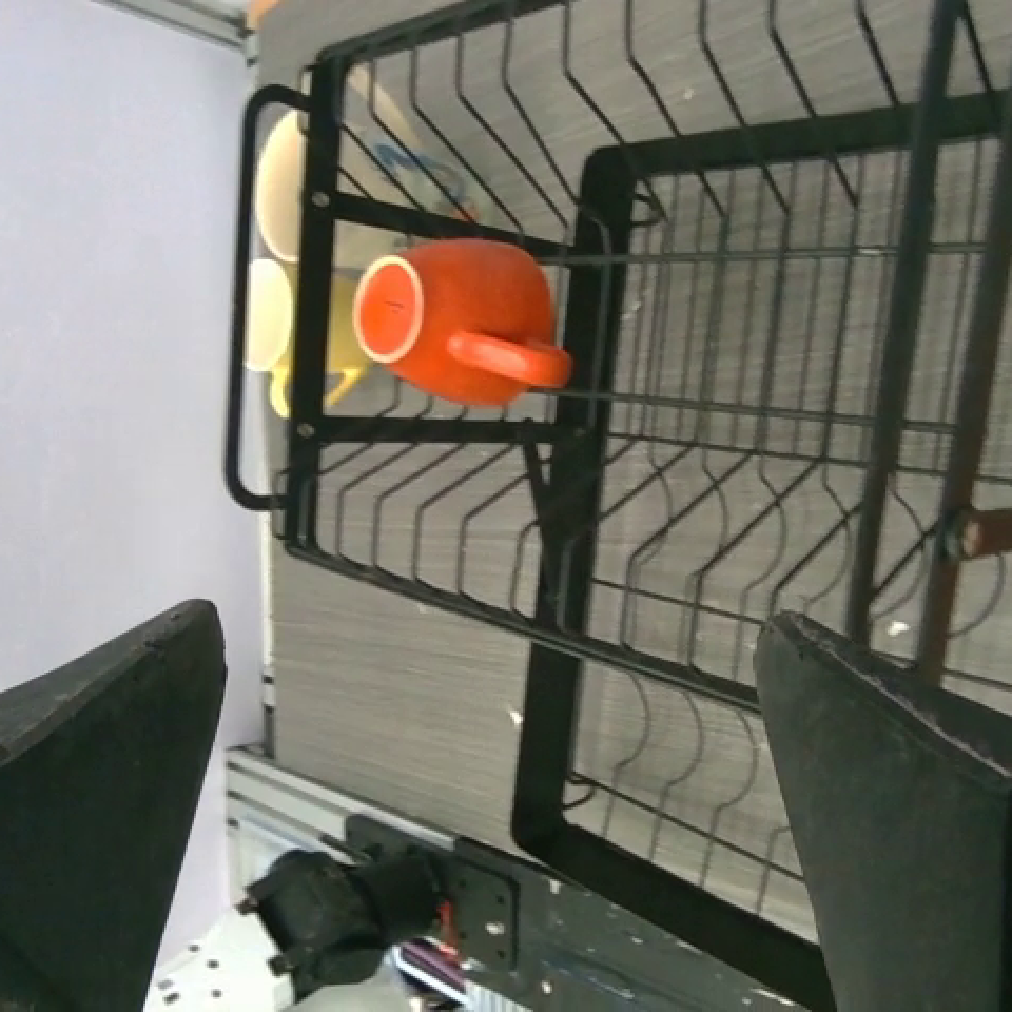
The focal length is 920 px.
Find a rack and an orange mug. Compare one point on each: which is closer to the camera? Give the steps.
Rack: at (625, 542), depth ≈ 54.5 cm
Orange mug: at (452, 296), depth ≈ 32.1 cm
Depths: 32.1 < 54.5
Closer: orange mug
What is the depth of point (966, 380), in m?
0.205
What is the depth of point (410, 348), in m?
0.321
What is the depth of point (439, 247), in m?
0.331
